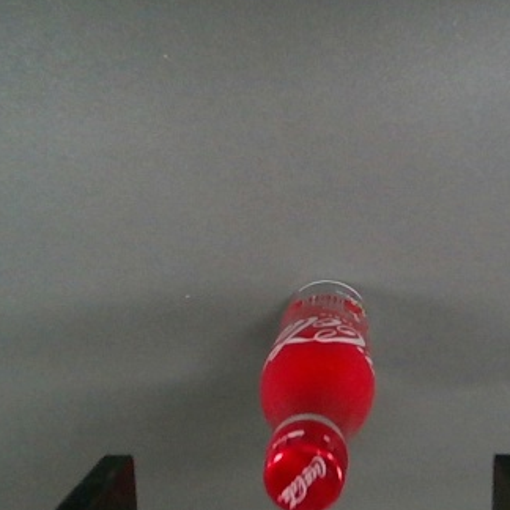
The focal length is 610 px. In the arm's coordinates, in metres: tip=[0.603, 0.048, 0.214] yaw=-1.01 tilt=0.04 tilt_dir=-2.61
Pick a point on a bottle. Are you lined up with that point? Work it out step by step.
Bottle: at (315, 386)
Where the gripper would land: (323, 350)
Offset right in the picture ≈ -0.002 m
Offset up in the picture ≈ -0.007 m
Picture right, in the arm's axes = (cos(yaw), sin(yaw)) = (cos(-1.01), sin(-1.01)) = (0.532, -0.847)
Picture up, in the arm's axes = (-sin(yaw), cos(yaw)) = (0.847, 0.532)
Move = offset right × picture right + offset up × picture up = -0.002 × (0.532, -0.847) + (-0.007) × (0.847, 0.532) = (-0.007, -0.002) m
Goal = tip + move = (0.603, 0.048) + (-0.007, -0.002) = (0.596, 0.046) m
Length of the move = √((-0.007)² + (-0.002)²) = 0.007 m
Lined up (within 0.02 m)? 0.007 < 0.02, so yes
